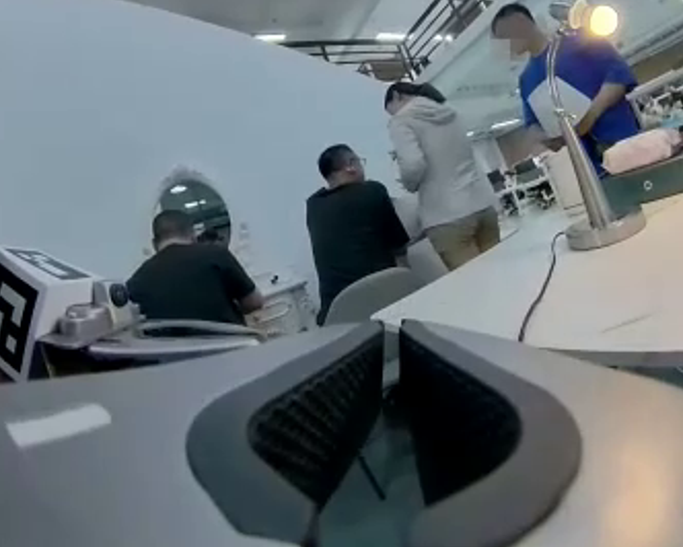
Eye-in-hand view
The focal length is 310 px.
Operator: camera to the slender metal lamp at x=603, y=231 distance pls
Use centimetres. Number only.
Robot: 39.9
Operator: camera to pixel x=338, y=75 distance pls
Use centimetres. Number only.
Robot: 226.7
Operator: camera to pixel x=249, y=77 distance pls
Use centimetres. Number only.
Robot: 196.6
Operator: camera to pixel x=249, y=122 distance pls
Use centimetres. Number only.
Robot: 198.5
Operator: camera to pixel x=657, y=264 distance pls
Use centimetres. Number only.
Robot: 26.5
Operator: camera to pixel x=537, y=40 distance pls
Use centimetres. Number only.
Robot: 92.3
